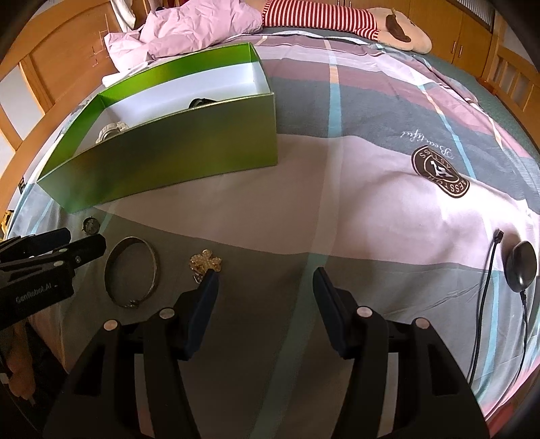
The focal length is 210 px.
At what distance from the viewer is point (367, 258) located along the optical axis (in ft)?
0.446

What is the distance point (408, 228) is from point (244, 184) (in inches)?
5.70

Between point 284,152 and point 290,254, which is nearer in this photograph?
point 290,254

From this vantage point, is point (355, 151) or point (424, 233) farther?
point (355, 151)

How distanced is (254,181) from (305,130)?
0.088 m

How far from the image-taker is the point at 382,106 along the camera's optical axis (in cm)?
23.2

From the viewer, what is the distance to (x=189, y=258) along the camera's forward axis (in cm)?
14.6

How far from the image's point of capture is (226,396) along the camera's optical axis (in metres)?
0.096

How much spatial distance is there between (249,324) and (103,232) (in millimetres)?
168

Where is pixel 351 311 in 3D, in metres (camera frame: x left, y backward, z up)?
(-0.036, -0.077, -0.039)

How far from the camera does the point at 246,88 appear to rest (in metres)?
0.267

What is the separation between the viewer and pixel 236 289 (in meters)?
0.133

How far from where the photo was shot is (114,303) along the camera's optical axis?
0.128 m

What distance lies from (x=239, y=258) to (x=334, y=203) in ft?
0.278

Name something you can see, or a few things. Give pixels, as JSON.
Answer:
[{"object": "flat metal bangle", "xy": [132, 272]}, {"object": "gold brooch", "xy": [206, 263]}]

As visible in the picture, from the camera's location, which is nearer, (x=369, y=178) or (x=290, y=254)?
(x=290, y=254)

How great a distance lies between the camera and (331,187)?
168 millimetres

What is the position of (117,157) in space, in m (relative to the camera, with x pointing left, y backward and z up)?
(0.126, -0.137, 0.053)
